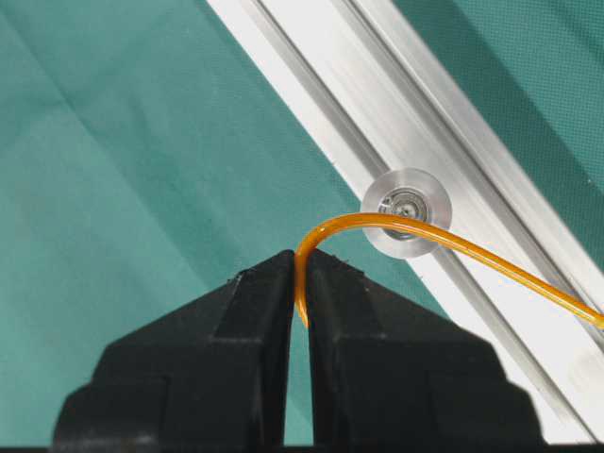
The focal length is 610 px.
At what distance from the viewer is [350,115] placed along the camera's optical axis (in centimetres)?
25.8

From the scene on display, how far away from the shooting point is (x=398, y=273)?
0.944 ft

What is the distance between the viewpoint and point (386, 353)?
3.18 inches

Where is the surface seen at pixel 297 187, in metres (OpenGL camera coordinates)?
(0.000, 0.023, -0.293)

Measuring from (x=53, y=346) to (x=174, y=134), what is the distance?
136 mm

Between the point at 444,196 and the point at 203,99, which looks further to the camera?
the point at 203,99

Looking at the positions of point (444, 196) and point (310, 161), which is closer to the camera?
point (444, 196)

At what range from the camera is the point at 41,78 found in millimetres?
311

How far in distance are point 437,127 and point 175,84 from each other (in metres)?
0.13

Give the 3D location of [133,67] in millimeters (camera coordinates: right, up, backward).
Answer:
(-81, 83, -301)

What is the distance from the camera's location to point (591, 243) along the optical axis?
0.27 m

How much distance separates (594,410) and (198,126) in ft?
0.71

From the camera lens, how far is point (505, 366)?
0.25 meters

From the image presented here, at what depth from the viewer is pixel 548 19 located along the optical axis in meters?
0.26

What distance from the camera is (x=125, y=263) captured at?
1.039ft

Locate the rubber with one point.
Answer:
(490,255)

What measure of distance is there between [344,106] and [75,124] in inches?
5.64

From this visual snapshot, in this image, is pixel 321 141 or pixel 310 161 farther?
pixel 310 161
